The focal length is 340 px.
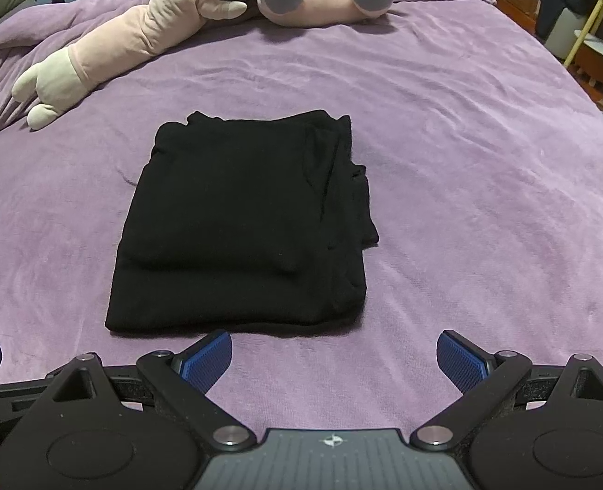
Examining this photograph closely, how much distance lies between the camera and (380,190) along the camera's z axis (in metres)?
0.33

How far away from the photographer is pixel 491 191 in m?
0.32

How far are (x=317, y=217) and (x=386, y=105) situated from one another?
227mm

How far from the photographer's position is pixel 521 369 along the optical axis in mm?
71

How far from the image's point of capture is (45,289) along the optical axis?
309 millimetres

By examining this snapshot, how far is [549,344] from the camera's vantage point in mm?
214

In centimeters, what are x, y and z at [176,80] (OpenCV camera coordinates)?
(-23.2, -29.6, 54.7)

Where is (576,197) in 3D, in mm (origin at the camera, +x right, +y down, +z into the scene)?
(310, -57, 298)

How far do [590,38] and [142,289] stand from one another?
2357 millimetres

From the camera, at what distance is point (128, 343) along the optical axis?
26.1 centimetres

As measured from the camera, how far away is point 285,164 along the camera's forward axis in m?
0.33

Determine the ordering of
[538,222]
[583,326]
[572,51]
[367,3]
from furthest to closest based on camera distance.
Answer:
[572,51], [367,3], [538,222], [583,326]

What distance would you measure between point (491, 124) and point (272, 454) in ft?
1.49

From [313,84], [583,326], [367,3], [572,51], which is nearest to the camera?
[583,326]

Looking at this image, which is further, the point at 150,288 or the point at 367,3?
the point at 367,3

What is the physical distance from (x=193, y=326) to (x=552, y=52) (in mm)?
2459

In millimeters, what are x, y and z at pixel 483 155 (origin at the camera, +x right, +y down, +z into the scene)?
(206, -104, 348)

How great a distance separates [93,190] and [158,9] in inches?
17.47

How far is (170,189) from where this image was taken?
325 mm

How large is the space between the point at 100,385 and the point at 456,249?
0.28m

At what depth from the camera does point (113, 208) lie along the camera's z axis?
0.37 meters

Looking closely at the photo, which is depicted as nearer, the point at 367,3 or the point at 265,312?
the point at 265,312

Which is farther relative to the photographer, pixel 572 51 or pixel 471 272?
pixel 572 51
